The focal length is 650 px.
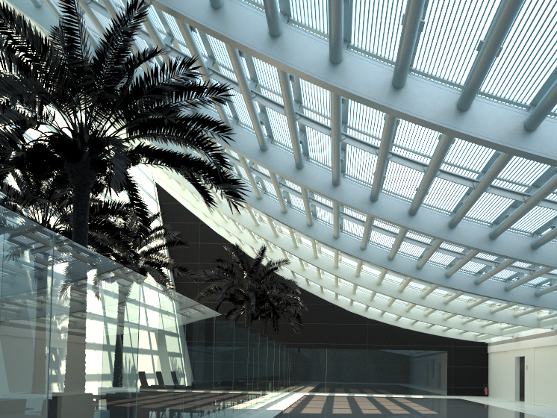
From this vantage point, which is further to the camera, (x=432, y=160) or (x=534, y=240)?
(x=534, y=240)

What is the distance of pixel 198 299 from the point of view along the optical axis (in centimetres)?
2835

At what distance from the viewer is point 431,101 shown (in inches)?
374

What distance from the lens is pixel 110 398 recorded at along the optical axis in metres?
7.83

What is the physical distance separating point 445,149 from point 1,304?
7.67m

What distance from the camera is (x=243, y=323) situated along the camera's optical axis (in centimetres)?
3980

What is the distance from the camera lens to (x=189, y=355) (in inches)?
477

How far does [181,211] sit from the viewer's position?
41.9 m

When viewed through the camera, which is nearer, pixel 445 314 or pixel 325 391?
pixel 445 314

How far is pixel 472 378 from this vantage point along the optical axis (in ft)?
124

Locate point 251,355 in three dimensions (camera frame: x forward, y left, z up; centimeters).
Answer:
(2098, 88, -477)

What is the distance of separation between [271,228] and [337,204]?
9.29m

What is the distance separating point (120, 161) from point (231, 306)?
105 feet

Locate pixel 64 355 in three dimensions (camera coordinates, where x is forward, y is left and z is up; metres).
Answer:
(6.60, 2.21, -1.50)

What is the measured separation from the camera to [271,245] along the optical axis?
34.2m

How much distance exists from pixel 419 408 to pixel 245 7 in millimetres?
18331

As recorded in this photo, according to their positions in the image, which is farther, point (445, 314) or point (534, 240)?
point (445, 314)

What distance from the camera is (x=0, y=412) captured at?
527 centimetres

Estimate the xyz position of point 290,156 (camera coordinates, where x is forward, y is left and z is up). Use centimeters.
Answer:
(1591, -28, 120)

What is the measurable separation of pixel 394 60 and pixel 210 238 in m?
32.3

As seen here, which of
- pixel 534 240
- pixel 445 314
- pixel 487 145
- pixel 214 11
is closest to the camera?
pixel 487 145

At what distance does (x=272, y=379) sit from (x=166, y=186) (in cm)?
1787

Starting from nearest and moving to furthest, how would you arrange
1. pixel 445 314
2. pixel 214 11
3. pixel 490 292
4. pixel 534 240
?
pixel 214 11
pixel 534 240
pixel 490 292
pixel 445 314
